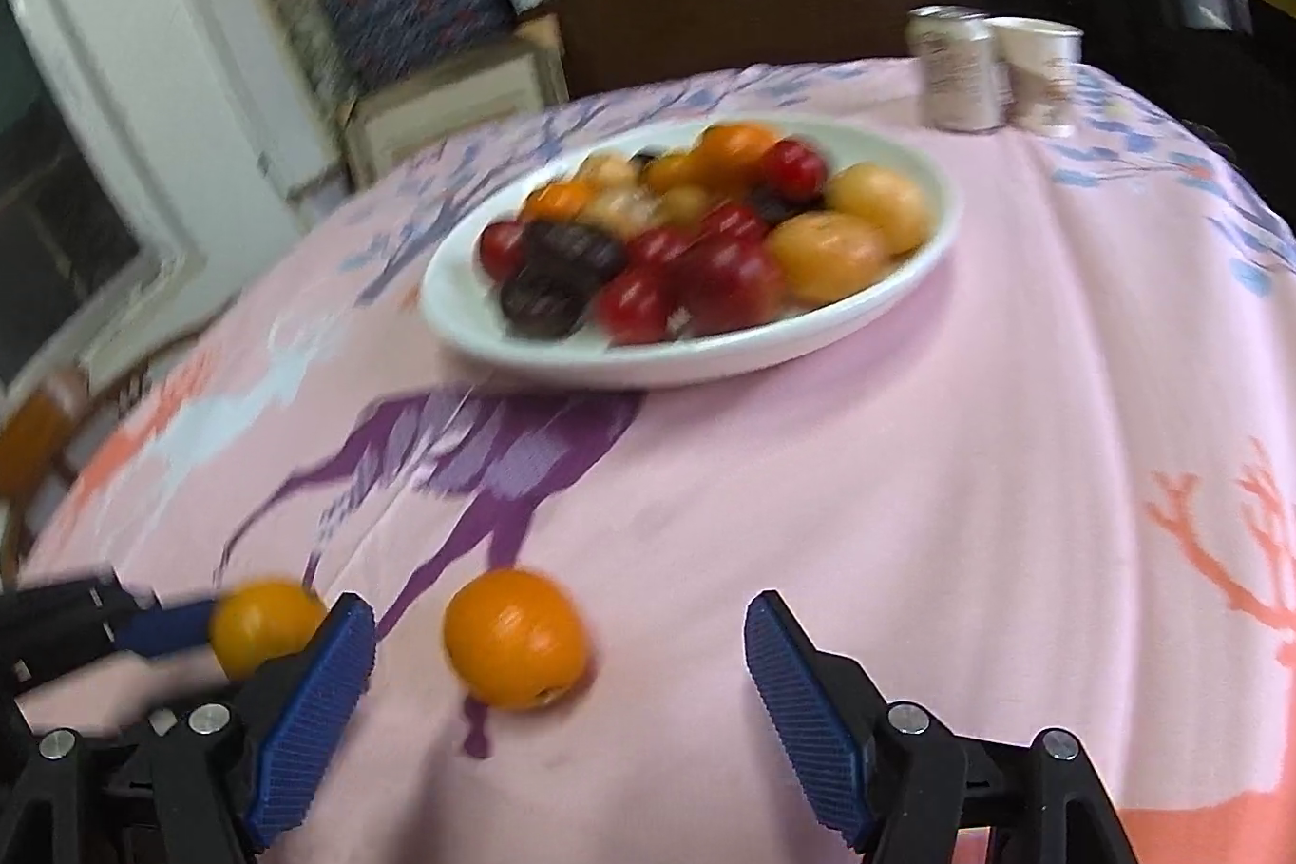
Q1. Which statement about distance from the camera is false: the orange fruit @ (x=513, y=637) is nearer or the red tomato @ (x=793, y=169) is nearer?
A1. The red tomato is nearer.

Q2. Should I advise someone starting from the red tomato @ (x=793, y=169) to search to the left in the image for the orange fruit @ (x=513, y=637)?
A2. Yes.

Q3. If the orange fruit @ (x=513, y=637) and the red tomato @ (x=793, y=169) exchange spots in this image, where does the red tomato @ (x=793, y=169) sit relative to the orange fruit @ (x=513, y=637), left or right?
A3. Left.

